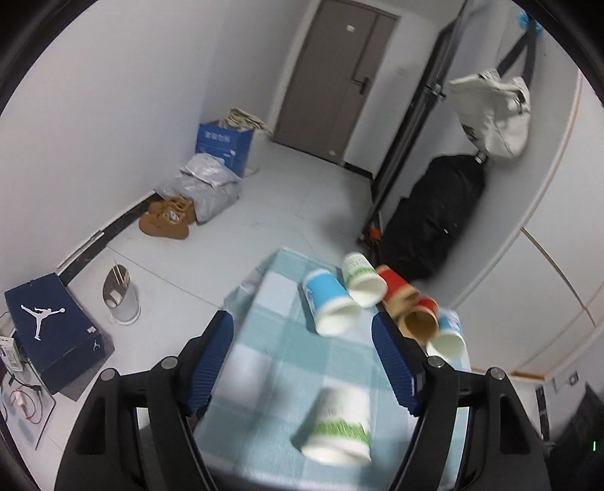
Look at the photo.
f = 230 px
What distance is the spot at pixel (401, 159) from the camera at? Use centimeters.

101.3 centimeters

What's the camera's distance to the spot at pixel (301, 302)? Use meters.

0.362 meters

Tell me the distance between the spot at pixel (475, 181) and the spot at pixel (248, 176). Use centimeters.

146.9 centimeters

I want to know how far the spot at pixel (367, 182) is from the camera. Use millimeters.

2415 millimeters

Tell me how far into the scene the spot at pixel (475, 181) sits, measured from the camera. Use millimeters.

488 millimeters

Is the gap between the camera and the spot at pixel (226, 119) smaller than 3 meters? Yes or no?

yes

